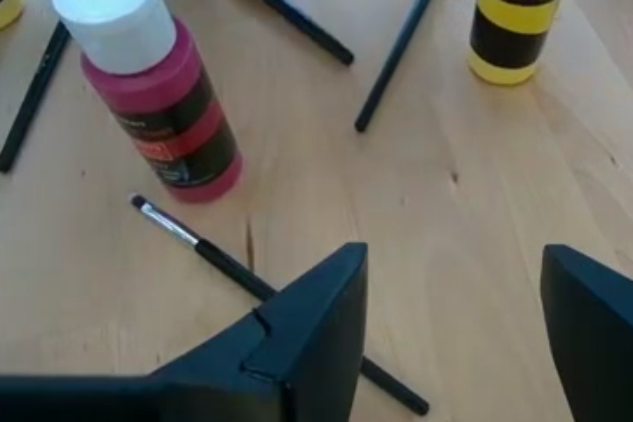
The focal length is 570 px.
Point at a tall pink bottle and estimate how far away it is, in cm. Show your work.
Location: (142, 60)
Endpoints: (107, 106), (196, 48)
Size in the image = sqrt((196 - 107)^2 + (106 - 48)^2) = 106 px
Real size ≈ 3.2 cm
Depth = focal length * real size / size in the image = 570 * 3.2 / 106 = 17.2 cm
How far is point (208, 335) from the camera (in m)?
0.203
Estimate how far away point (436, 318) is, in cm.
20.8
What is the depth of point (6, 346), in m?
0.199
